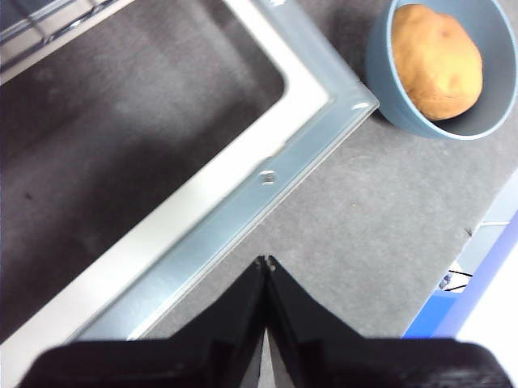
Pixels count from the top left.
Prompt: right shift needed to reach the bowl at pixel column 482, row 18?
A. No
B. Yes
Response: B. Yes

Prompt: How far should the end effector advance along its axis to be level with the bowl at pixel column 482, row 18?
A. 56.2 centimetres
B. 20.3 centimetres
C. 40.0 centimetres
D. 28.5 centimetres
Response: B. 20.3 centimetres

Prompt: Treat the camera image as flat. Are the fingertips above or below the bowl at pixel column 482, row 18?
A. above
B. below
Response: B. below

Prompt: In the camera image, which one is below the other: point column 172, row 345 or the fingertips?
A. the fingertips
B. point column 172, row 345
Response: B. point column 172, row 345

